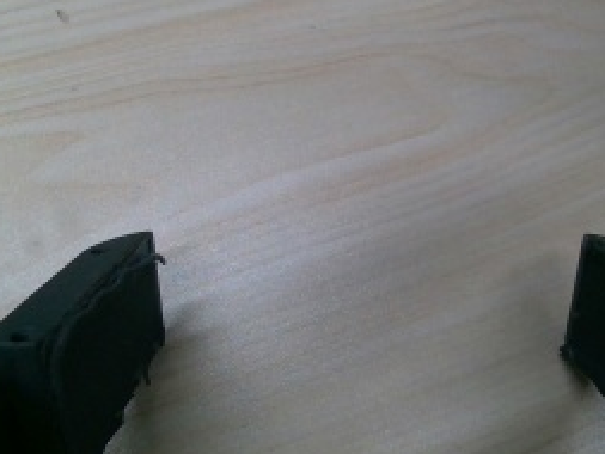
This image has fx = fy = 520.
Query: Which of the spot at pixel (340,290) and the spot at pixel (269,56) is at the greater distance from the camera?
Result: the spot at pixel (269,56)
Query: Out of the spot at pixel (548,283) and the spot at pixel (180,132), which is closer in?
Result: the spot at pixel (548,283)
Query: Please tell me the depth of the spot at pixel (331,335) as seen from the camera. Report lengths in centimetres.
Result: roughly 10.4cm
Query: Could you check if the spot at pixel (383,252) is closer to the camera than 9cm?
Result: no
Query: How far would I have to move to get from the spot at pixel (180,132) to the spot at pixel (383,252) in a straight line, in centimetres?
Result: roughly 5.9cm
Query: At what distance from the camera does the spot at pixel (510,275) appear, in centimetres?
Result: roughly 10.8cm
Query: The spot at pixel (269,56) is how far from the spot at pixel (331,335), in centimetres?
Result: roughly 8.0cm
